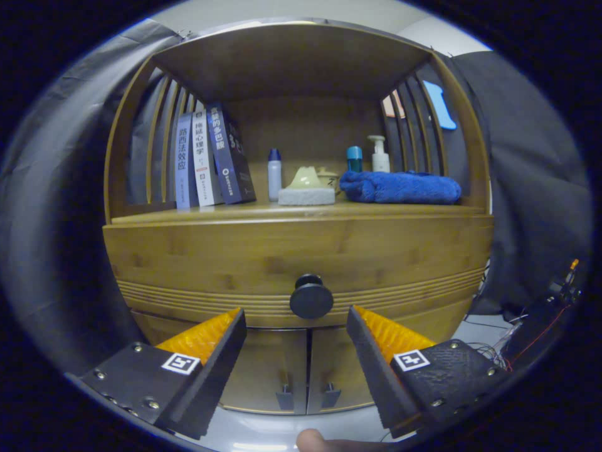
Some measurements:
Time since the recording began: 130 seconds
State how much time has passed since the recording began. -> 130 seconds have passed since the recording began.
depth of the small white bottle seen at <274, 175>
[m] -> It's roughly 0.440m from the lens.
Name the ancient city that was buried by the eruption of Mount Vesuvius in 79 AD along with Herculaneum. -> The city was Pompeii.
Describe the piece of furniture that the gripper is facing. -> It is a wooden cabinet with an open shelf, a drawer and doors below.
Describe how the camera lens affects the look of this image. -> The wide fisheye-style lens bends straight lines and leaves dark, rounded corners.
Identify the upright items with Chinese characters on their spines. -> They are books standing side by side.
